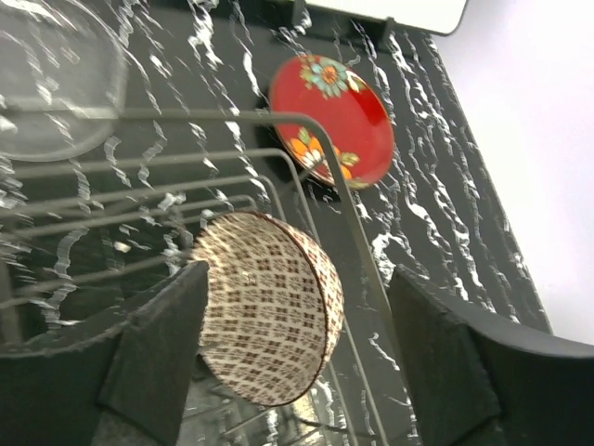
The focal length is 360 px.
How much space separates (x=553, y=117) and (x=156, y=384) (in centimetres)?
59.1

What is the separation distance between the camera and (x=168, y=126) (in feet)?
1.022

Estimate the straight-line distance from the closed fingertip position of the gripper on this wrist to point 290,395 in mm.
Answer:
96

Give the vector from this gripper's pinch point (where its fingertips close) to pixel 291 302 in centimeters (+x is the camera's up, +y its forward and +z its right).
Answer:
(-3.1, 9.3, -0.4)

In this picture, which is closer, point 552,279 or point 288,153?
point 288,153

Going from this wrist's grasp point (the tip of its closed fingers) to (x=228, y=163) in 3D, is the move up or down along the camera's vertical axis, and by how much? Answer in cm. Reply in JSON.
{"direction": "up", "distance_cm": 7.6}

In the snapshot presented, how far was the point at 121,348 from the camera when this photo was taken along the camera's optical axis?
7.8cm

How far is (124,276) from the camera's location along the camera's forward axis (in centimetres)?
26.2

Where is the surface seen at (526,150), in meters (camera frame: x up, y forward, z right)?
(0.113, 0.531, 0.333)

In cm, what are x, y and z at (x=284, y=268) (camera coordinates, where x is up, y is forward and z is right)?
(-2.7, 24.2, -1.1)

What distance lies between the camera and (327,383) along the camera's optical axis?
1.036 feet

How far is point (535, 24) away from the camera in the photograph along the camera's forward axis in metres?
0.496

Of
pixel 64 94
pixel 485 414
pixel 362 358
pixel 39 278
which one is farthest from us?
pixel 362 358

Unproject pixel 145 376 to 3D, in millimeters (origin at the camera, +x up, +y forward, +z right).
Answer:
(-37, 89, -39)

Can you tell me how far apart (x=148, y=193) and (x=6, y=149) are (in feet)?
0.315

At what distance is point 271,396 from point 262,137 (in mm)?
235

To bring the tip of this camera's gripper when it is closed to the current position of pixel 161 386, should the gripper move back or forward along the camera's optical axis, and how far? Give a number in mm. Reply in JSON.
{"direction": "back", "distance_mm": 49}

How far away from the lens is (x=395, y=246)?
402 mm

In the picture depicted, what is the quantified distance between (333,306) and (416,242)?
9.79 inches

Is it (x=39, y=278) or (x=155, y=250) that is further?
(x=155, y=250)

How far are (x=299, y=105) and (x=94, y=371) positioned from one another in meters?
0.352

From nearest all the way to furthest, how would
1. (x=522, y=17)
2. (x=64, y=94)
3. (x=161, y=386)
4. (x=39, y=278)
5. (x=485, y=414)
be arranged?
(x=485, y=414) < (x=161, y=386) < (x=39, y=278) < (x=64, y=94) < (x=522, y=17)

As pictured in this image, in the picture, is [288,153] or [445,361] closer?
[445,361]

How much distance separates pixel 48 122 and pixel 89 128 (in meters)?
0.026

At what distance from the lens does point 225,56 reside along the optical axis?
363 mm

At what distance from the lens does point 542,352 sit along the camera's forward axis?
0.061 metres

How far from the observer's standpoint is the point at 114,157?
0.282 meters
